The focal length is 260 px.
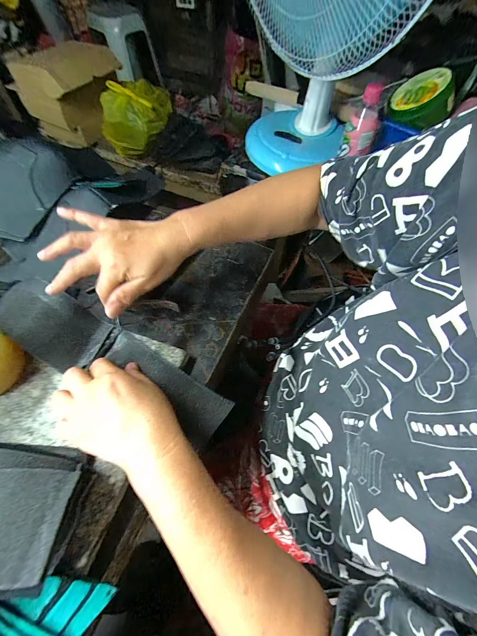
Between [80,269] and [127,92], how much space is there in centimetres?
97.2

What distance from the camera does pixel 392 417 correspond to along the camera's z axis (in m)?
0.204

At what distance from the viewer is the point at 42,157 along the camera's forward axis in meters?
0.396

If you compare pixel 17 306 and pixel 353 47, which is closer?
pixel 17 306

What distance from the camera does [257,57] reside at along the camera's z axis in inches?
61.83

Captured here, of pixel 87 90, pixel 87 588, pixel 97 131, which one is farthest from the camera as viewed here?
pixel 97 131

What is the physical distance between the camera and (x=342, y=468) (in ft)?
0.930

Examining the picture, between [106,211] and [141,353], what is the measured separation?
252 millimetres

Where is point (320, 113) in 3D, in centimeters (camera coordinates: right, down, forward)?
(19.9, -49.7, 63.7)

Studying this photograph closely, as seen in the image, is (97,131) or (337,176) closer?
(337,176)

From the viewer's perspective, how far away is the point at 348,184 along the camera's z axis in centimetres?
28.5

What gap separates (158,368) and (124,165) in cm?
111.0

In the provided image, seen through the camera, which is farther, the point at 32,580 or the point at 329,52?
the point at 329,52

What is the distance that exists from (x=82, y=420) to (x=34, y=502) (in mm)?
66

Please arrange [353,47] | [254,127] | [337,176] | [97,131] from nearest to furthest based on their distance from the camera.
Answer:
[337,176]
[353,47]
[254,127]
[97,131]

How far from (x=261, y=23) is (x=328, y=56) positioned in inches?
6.32

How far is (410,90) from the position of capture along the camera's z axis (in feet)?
1.636

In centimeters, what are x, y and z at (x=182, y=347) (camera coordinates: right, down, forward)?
(-7.6, 3.9, 35.2)

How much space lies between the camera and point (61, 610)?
21.2 cm

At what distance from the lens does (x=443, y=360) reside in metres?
0.172

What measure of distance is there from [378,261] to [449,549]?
0.842 ft

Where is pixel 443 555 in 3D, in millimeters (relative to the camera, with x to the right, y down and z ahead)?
(123, 143, 157)

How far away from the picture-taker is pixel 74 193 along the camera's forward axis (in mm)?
406
